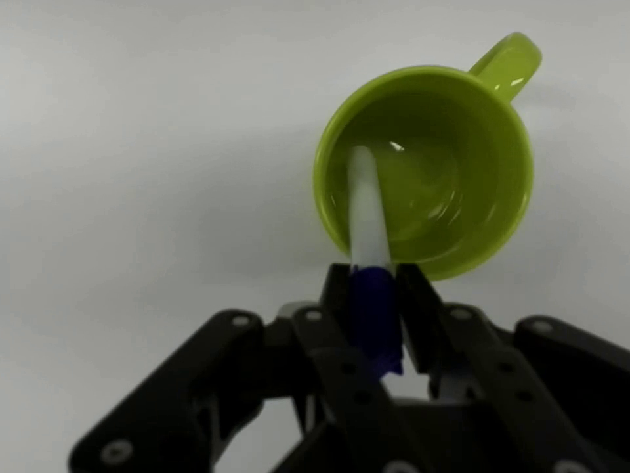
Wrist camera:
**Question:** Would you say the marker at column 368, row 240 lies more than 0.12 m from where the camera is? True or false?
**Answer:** True.

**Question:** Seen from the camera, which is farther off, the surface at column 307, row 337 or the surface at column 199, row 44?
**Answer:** surface at column 199, row 44

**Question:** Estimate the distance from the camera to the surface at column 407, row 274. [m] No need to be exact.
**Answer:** 0.16

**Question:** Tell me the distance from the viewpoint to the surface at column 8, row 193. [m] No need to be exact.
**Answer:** 0.29

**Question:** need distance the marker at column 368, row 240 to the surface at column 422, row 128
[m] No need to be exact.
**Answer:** 0.10

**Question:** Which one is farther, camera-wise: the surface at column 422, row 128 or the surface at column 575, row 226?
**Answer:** surface at column 575, row 226

